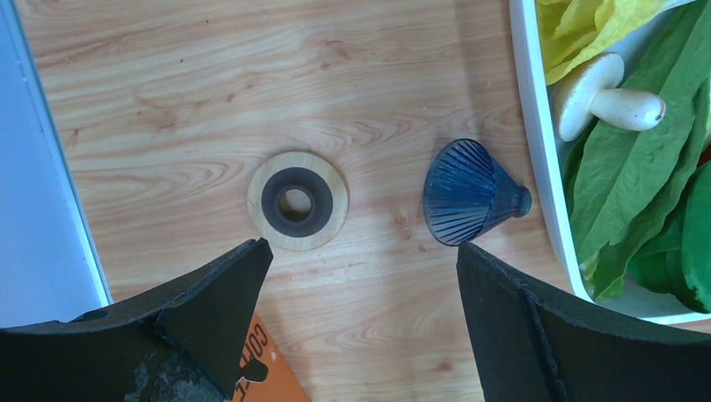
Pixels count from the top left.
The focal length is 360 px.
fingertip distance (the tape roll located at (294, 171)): 214 mm
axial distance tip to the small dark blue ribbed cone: 122 mm
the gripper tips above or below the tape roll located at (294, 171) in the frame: below
